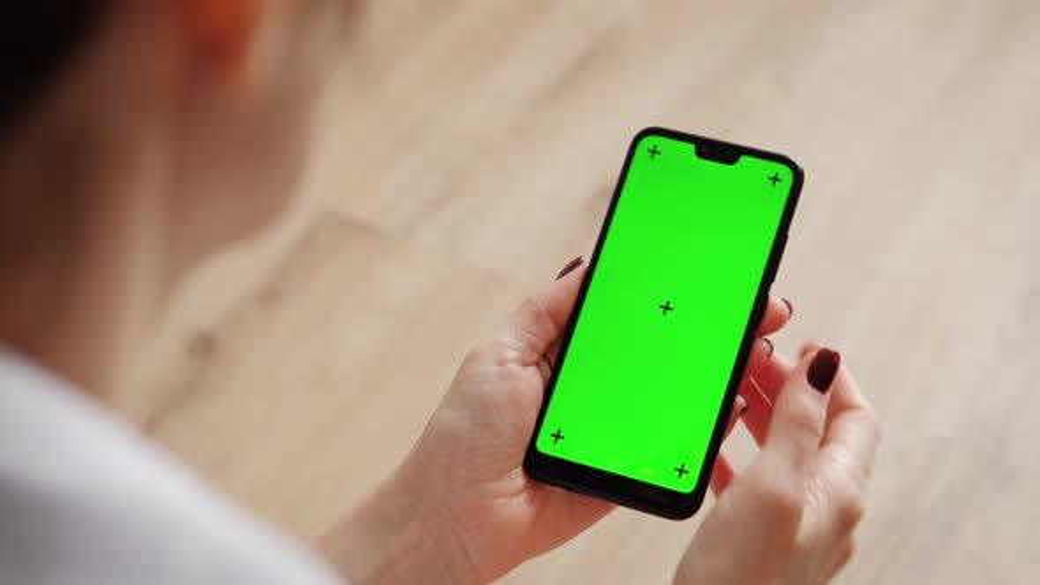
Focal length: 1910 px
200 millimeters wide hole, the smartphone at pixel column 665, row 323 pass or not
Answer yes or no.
yes

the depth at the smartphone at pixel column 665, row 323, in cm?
78.6 centimeters

